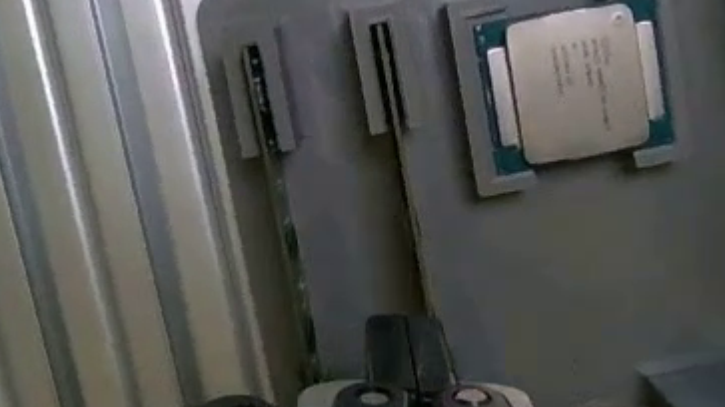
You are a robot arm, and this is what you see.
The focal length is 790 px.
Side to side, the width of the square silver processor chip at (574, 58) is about 0.038 m.
